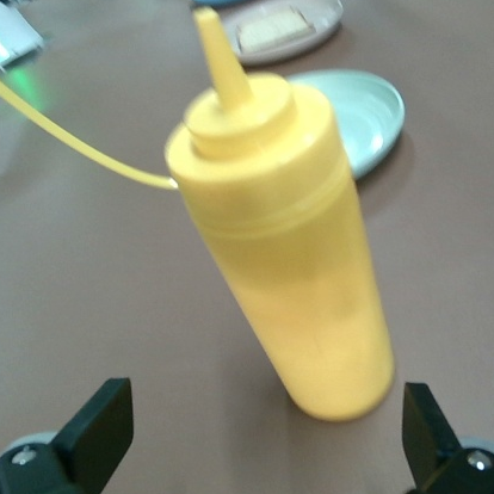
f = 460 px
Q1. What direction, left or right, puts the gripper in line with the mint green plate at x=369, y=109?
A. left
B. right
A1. B

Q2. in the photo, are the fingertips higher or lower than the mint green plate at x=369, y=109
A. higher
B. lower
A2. B

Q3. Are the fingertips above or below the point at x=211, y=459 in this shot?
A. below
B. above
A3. B

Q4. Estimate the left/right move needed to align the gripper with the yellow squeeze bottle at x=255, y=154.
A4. 0.4 centimeters left

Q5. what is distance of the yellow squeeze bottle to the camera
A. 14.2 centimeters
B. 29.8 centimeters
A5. A

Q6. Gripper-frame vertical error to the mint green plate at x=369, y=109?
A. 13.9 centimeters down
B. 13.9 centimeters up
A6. B

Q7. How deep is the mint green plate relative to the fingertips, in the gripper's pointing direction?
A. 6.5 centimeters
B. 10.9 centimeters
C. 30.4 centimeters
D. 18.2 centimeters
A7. C

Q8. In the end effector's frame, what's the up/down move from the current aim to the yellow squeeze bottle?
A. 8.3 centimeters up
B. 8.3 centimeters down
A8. A

